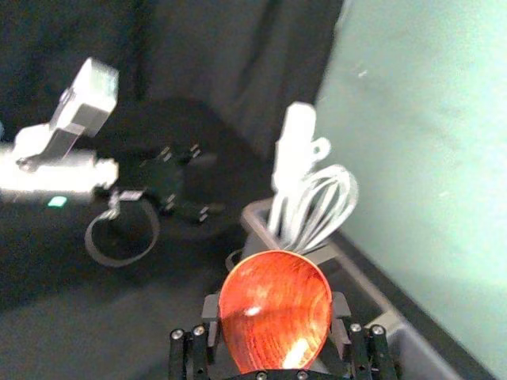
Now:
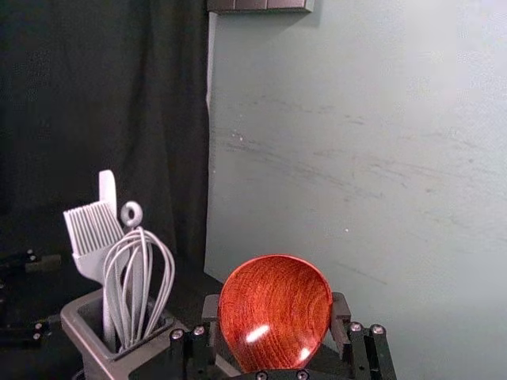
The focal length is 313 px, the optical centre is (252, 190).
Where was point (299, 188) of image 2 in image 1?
[409, 140]
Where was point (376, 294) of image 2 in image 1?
[451, 259]
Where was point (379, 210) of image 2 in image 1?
[489, 183]
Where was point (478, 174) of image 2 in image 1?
out of view
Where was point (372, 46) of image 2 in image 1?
out of view
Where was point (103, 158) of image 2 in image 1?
[225, 66]
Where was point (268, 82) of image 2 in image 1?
[416, 18]
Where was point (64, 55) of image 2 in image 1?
out of view
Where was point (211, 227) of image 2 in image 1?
hidden
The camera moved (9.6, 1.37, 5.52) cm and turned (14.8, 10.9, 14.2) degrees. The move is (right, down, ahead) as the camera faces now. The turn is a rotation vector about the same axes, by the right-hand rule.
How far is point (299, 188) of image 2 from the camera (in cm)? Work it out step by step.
Same point in image 1: (409, 140)
Lens distortion: small
With the camera's turn undone = (409, 140) rotated by (-14.8, -10.9, -14.2) degrees = (333, 195)
Disparity in x = 333 - 299 = 34 px
Pixels from centre = 333 - 252 = 81 px
Depth = (focal length · move right - pixels from centre · move ahead) / disparity = (313 · 9.6 - 81 · 5.52) / 34 = (3004.8 - 447.12) / 34 = 2557.68 / 34 = 75.2 cm
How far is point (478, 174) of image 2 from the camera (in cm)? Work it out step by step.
Same point in image 1: out of view, so can't triangulate
Estimated depth ≈ 53.3 cm
